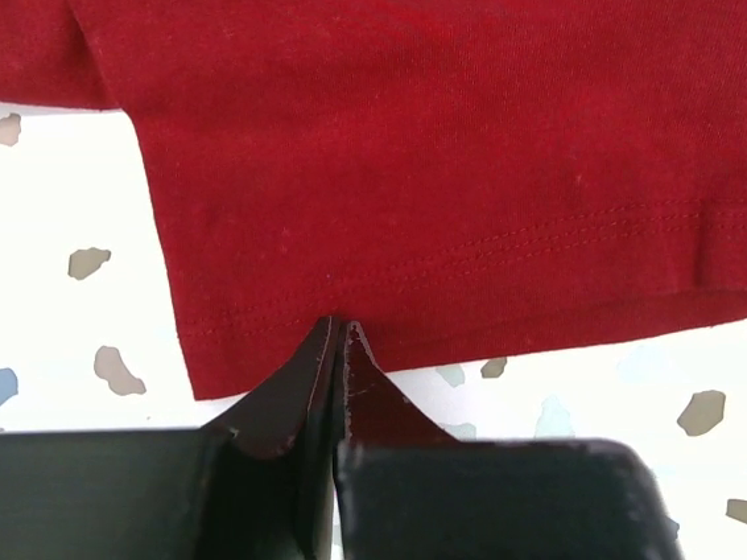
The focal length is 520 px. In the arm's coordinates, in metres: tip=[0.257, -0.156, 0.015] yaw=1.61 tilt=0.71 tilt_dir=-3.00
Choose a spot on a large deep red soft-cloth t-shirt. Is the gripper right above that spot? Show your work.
Large deep red soft-cloth t-shirt: pixel (474, 140)
Spot straight below the gripper: (340, 328)
Error right in the picture ~ 0.036 m
Error up in the picture ~ 0.055 m
Picture right, in the arm's axes = (cos(yaw), sin(yaw)) = (cos(1.61), sin(1.61)) = (-0.039, 0.999)
Picture up, in the arm's axes = (-sin(yaw), cos(yaw)) = (-0.999, -0.039)
Move = error right * picture right + error up * picture up = 0.036 * (-0.039, 0.999) + 0.055 * (-0.999, -0.039) = (-0.056, 0.034) m
Goal = tip + move = (0.257, -0.156) + (-0.056, 0.034) = (0.201, -0.122) m
Length of the move = sqrt((-0.056)**2 + 0.034**2) = 0.066 m
Lined up (within 0.02 m)? 0.066 >= 0.02, so no
